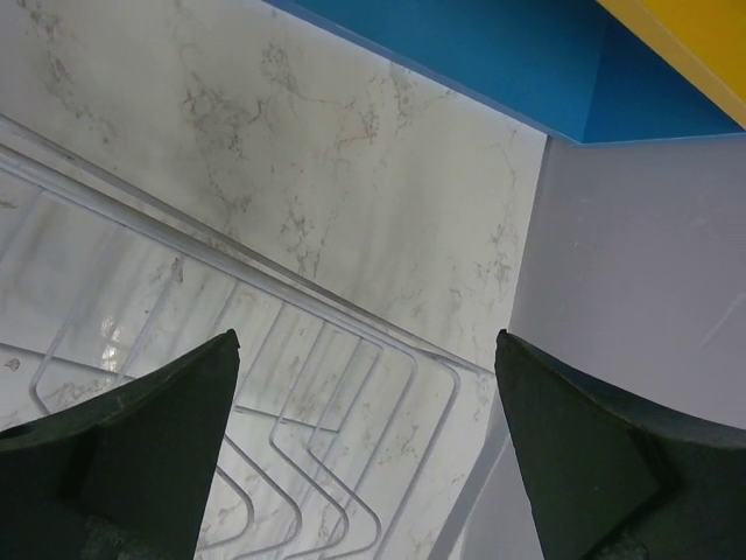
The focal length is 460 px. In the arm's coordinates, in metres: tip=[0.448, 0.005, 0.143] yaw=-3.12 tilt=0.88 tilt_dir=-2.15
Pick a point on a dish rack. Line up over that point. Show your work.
Dish rack: at (118, 282)
Where the gripper would land: (235, 286)
Gap right in the image: about -0.058 m
Gap up in the image: about 0.008 m
Image right, in the arm's axes = (cos(yaw), sin(yaw)) = (cos(-3.12), sin(-3.12)) = (-1.000, -0.022)
Image up, in the arm's axes = (-sin(yaw), cos(yaw)) = (0.022, -1.000)
Move = gap right * image right + gap up * image up = -0.058 * (-1.000, -0.022) + 0.008 * (0.022, -1.000) = (0.058, -0.007) m
New position = tip + move = (0.448, 0.005) + (0.058, -0.007) = (0.506, -0.002) m
Length of the move = sqrt(0.058^2 + (-0.007)^2) = 0.058 m
Lined up before moving (within 0.02 m)? 0.058 >= 0.02, so no
